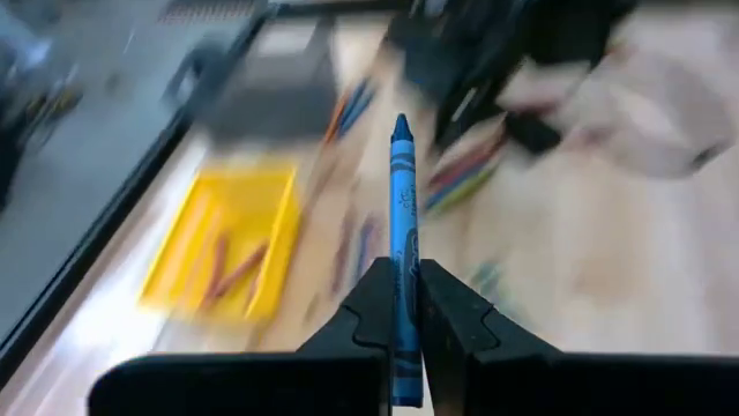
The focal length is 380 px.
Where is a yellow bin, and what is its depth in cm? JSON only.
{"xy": [239, 207], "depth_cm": 41.4}
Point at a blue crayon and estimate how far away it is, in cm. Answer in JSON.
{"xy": [404, 223], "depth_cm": 10.4}
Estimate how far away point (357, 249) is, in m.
0.368
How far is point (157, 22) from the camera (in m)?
2.819
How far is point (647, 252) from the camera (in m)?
0.313
